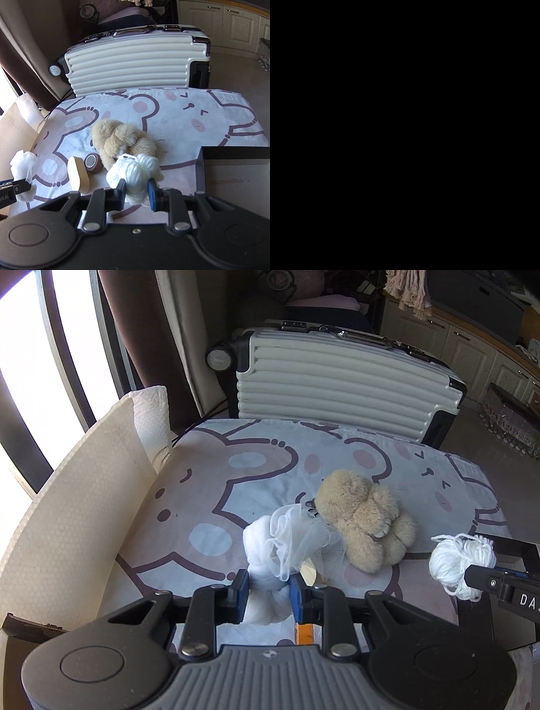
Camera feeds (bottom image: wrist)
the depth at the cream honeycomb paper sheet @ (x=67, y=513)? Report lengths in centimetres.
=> 24.4 centimetres
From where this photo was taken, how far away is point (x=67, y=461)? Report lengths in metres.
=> 0.247 metres
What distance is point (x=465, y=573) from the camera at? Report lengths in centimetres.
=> 15.3 centimetres
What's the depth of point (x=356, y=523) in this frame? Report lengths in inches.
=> 11.8 inches
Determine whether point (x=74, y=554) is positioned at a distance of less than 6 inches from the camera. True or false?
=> false
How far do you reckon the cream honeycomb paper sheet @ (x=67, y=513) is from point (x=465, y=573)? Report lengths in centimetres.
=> 42.4 centimetres
